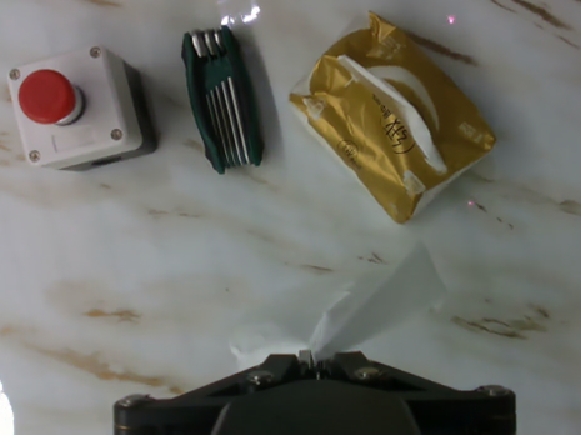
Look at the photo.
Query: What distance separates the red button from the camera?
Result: around 35.8 centimeters
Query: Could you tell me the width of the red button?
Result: around 3.5 centimeters
